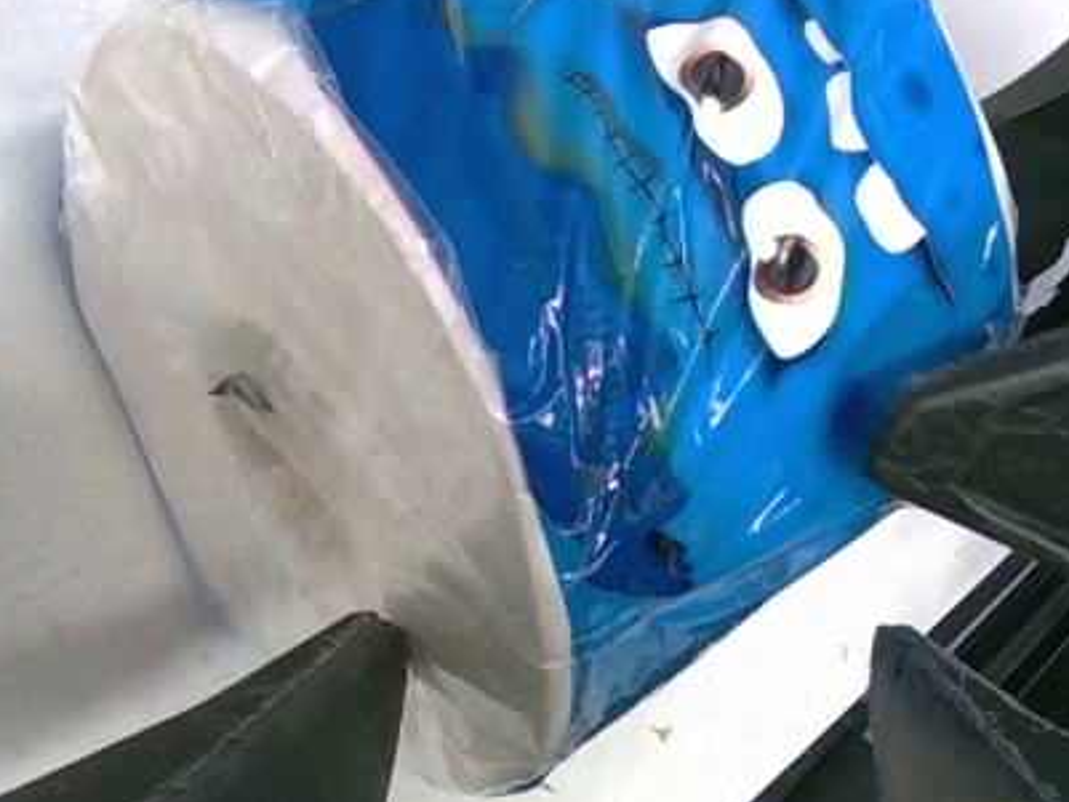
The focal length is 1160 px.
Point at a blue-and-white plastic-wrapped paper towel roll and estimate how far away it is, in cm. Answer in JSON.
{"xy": [539, 219], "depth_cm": 12.2}
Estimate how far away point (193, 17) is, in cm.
12.3
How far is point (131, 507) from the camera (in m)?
0.194
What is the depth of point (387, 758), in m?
0.142
